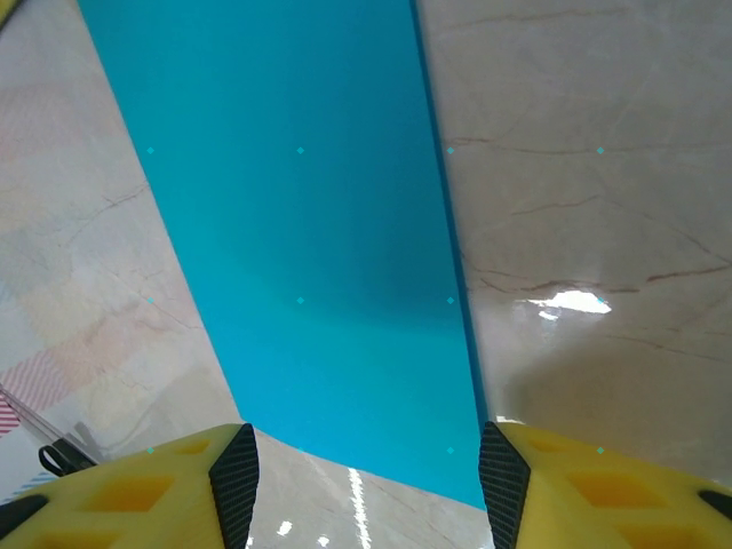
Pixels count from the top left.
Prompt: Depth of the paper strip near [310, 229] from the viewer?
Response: 10 centimetres

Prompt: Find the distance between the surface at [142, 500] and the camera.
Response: 7 centimetres

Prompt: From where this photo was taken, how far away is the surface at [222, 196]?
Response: 12 centimetres

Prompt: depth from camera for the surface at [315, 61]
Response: 8 centimetres

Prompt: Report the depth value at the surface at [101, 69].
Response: 12 centimetres

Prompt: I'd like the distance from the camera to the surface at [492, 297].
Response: 8 centimetres

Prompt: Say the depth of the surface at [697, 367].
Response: 7 centimetres

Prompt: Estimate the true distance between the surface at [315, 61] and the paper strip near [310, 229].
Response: 4 centimetres

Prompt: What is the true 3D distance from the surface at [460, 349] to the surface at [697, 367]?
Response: 4 centimetres

